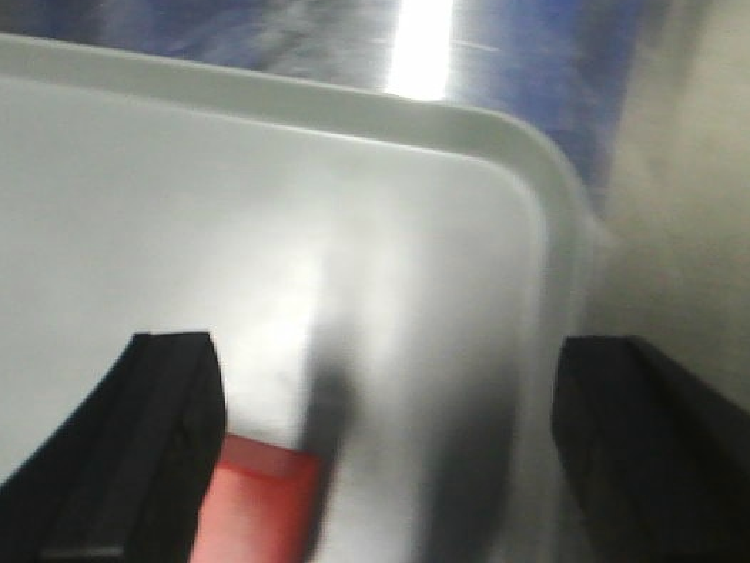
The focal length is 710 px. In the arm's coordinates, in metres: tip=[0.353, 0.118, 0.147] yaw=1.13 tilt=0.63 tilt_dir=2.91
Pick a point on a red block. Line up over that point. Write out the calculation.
Red block: at (257, 506)
Spot straight below the gripper: (408, 375)
Gap right in the picture ~ -0.032 m
Gap up in the picture ~ -0.030 m
Picture right, in the arm's axes = (cos(yaw), sin(yaw)) = (cos(1.13), sin(1.13)) = (0.427, 0.904)
Picture up, in the arm's axes = (-sin(yaw), cos(yaw)) = (-0.904, 0.427)
Move = gap right * picture right + gap up * picture up = -0.032 * (0.427, 0.904) + (-0.030) * (-0.904, 0.427) = (0.013, -0.042) m
Target = tip + move = (0.353, 0.118) + (0.013, -0.042) = (0.366, 0.076) m
Distance to move = sqrt(0.013**2 + (-0.042)**2) = 0.044 m
Lined up before moving (within 0.02 m)? 0.044 >= 0.02, so no
